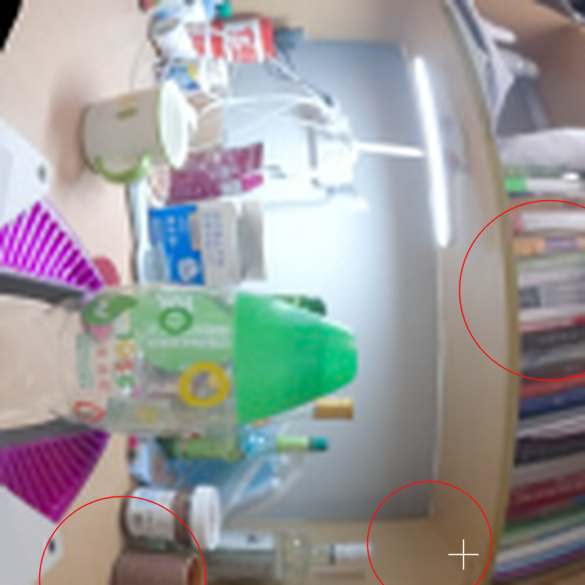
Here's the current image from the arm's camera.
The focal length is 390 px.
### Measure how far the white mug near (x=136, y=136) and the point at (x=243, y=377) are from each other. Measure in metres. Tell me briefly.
Close to 0.312 metres.

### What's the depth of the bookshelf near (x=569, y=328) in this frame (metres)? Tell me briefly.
Roughly 0.436 metres from the viewpoint.

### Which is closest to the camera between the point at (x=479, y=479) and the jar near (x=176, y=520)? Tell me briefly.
I'd say the jar near (x=176, y=520).

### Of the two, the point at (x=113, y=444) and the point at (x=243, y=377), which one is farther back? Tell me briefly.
The point at (x=113, y=444) is further.

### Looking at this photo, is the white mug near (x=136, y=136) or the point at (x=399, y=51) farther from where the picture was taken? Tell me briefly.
The point at (x=399, y=51) is deeper.

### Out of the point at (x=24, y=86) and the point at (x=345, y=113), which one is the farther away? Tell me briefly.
The point at (x=345, y=113) is the more distant one.

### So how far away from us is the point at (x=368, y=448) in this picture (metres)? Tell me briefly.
0.750 metres.

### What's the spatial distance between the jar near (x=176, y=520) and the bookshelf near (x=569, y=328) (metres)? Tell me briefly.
Approximately 0.560 metres.

